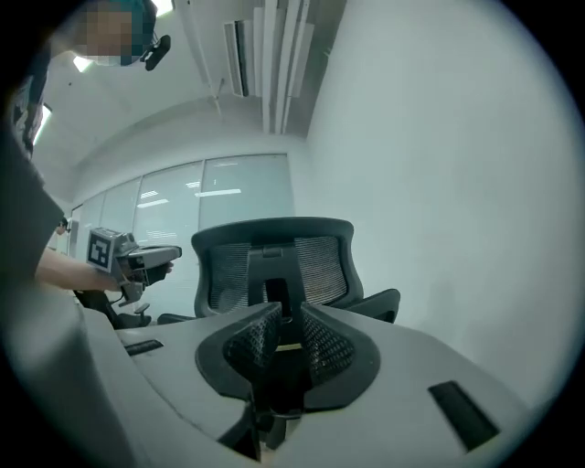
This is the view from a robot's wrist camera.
Of the point at column 321, row 140 and the point at column 333, row 126, the one nearer the lens is the point at column 333, row 126.
The point at column 187, row 170 and the point at column 178, row 180 are seventeen centimetres apart.
The z-distance from the camera to the point at column 187, row 170 is one hundred thirty-nine centimetres.
Seen from the camera, of the point at column 178, row 180 and the point at column 345, row 211 the further one is the point at column 178, row 180.
From the point at column 276, row 130 to the point at column 185, row 131 it is one hundred thirty-eight centimetres.
The range from the camera to the point at column 185, row 131 is one hundred forty-four centimetres.
